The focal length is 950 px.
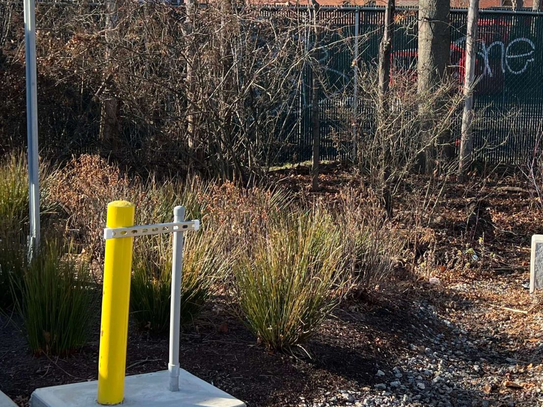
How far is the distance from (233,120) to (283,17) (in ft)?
4.16

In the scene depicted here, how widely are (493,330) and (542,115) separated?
7.29 metres

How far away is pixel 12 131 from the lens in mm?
12056

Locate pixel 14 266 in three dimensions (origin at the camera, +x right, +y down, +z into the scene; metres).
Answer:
(-1.71, 0.42, 6.48)

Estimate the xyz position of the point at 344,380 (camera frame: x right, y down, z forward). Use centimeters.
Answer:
(45, 108, 579)

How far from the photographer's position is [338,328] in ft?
21.6

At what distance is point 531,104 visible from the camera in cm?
1409

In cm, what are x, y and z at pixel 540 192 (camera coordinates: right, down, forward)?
(297, -12, 1028)

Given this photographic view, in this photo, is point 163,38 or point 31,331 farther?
point 163,38

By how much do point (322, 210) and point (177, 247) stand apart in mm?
2958

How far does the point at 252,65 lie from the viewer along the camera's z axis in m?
9.96

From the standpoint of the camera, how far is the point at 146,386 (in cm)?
522

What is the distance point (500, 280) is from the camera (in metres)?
8.88

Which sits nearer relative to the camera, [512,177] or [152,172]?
[152,172]

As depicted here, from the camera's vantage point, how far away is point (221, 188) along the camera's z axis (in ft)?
32.3

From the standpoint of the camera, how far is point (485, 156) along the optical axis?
11881mm

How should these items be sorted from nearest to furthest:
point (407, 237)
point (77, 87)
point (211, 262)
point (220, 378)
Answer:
point (220, 378) < point (211, 262) < point (407, 237) < point (77, 87)

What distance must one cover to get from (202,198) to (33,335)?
3.03m

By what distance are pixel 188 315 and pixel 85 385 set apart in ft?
3.73

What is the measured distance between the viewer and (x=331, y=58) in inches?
487

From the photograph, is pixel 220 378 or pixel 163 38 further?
pixel 163 38

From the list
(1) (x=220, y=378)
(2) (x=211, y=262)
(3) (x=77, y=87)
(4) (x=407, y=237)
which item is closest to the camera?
(1) (x=220, y=378)

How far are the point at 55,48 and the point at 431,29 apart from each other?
15.2 feet
